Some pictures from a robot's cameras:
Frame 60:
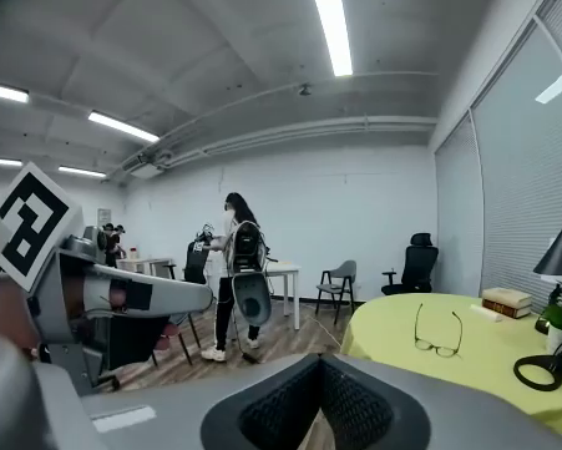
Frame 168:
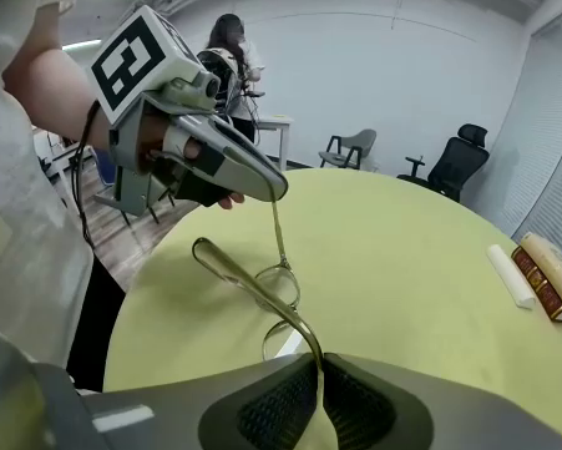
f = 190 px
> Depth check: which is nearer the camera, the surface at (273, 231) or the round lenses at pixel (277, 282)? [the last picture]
round lenses at pixel (277, 282)
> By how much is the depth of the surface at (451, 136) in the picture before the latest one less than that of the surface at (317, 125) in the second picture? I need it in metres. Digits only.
0.84
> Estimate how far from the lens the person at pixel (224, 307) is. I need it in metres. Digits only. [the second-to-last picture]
1.52
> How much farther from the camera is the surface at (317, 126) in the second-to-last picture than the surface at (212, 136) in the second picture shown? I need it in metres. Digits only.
2.46
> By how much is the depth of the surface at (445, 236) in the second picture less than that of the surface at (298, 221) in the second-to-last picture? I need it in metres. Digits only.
2.83
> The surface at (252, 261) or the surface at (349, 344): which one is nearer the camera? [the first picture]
surface at (349, 344)
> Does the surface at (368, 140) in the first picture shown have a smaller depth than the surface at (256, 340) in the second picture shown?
no
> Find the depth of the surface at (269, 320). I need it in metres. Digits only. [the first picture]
2.32
